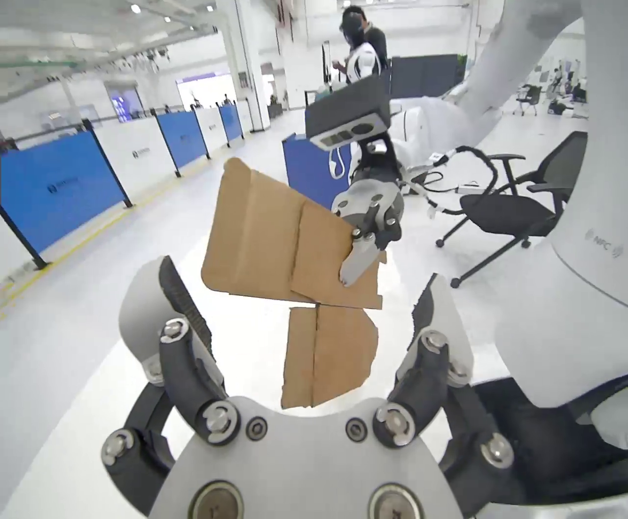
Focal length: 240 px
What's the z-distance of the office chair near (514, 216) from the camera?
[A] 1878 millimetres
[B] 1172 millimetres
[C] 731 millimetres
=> [B] 1172 millimetres
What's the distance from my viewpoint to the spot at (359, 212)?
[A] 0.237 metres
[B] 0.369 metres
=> [A] 0.237 metres
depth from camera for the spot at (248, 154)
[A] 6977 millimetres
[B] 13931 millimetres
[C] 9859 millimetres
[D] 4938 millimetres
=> [D] 4938 millimetres
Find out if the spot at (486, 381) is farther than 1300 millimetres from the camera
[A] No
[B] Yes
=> [A] No
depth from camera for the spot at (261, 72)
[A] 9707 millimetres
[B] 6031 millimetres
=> [B] 6031 millimetres
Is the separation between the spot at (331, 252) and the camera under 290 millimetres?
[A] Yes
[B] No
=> [A] Yes
